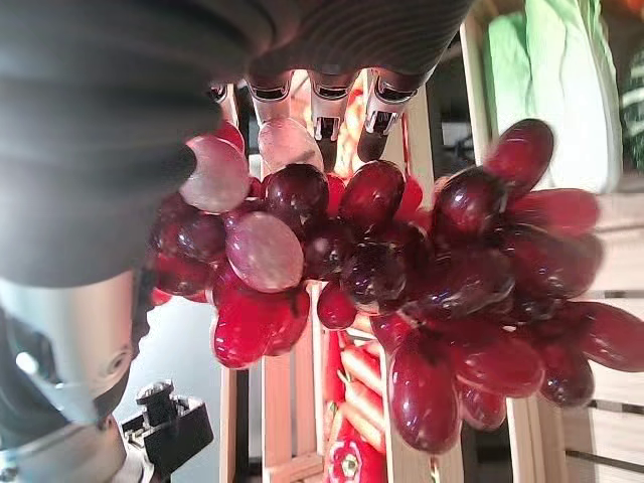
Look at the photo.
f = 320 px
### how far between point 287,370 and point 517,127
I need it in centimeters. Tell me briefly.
Approximately 67.4cm.

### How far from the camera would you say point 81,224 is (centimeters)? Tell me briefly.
Its depth is about 4.5cm.

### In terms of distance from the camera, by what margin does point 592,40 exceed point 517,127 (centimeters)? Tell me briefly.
Just about 26.5cm.

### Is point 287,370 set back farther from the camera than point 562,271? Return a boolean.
true

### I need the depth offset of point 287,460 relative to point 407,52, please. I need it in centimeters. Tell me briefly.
Estimated 58.4cm.

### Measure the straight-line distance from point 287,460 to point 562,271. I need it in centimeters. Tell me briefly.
approx 71.4cm

